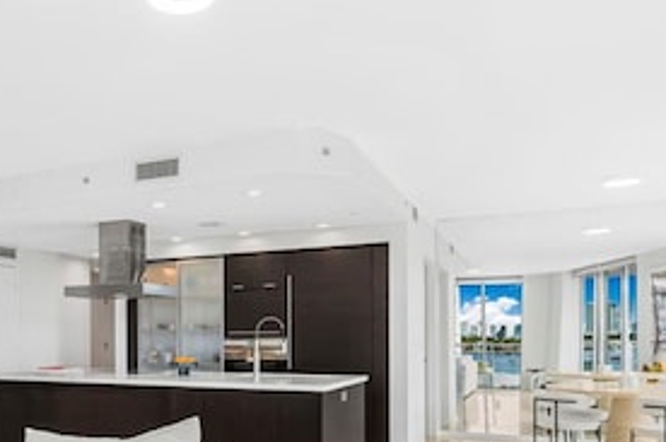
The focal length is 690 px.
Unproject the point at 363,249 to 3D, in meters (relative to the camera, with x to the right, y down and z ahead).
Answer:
(0.26, 0.32, 7.32)

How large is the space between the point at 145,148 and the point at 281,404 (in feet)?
6.84

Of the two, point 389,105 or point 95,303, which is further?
point 95,303

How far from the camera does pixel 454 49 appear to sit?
3.51 metres

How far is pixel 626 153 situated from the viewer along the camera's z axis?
18.4ft

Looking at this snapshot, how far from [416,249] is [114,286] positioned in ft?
10.4

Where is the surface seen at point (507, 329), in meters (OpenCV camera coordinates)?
(2.78, 1.87, 12.24)

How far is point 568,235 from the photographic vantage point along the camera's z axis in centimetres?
887

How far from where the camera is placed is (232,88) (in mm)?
3774

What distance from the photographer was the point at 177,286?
26.2 feet

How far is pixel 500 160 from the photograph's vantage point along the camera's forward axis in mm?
5641

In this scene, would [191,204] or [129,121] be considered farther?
[191,204]

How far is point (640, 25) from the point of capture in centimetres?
341

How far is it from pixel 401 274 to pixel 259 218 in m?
1.59

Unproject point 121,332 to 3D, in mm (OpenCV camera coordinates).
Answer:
(-2631, 1365, 8212)

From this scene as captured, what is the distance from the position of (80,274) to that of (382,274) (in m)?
3.95

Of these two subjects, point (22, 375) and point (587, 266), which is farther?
point (587, 266)

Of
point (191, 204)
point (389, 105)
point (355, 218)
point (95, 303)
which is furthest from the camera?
point (95, 303)

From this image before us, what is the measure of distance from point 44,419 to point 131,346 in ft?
8.15

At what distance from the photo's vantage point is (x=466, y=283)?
12456mm

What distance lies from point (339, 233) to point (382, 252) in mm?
499

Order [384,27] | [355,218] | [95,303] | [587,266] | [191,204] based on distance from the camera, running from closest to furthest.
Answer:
1. [384,27]
2. [191,204]
3. [355,218]
4. [95,303]
5. [587,266]

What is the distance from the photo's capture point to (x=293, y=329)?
7.45 meters
